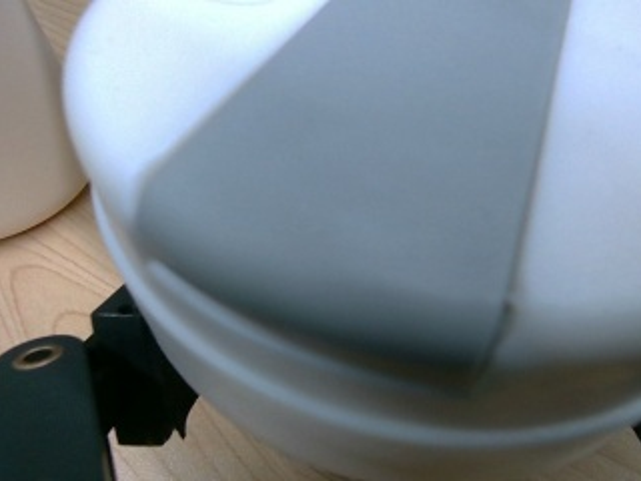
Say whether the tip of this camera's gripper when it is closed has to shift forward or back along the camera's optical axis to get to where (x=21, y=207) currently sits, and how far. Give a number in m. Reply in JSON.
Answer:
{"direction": "forward", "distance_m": 0.060}

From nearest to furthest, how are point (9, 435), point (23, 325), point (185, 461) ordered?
point (9, 435)
point (185, 461)
point (23, 325)

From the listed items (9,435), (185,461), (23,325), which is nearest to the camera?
(9,435)

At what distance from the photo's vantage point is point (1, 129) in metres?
0.156

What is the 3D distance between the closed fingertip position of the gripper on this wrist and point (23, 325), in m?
0.127

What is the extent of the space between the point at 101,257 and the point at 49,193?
0.033 metres

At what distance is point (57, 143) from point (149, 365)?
0.132 m

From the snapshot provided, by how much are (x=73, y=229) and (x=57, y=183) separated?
0.73 inches

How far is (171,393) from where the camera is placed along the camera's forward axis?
0.257 feet

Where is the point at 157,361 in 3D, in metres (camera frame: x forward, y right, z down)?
(0.076, -0.027, 0.021)

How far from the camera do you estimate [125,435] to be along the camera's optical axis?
0.079 m

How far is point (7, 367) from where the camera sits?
6.5 centimetres

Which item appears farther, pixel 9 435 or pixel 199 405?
pixel 199 405

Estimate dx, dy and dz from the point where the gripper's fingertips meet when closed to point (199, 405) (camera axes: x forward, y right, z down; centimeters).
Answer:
(2.5, -5.5, 4.4)

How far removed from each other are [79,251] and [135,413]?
0.377 ft

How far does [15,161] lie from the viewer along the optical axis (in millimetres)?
163

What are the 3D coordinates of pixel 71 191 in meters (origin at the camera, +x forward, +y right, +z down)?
(0.182, -0.099, -0.020)

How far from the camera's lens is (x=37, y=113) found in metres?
0.162

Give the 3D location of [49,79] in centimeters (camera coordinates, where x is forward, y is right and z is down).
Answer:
(16.4, -9.7, -5.8)

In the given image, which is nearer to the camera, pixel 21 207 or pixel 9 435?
pixel 9 435

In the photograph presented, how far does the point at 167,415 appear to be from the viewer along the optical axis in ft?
0.254

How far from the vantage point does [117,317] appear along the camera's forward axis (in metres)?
0.075

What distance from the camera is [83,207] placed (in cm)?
18.6

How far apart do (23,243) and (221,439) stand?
112 millimetres

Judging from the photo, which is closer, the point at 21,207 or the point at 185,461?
the point at 185,461
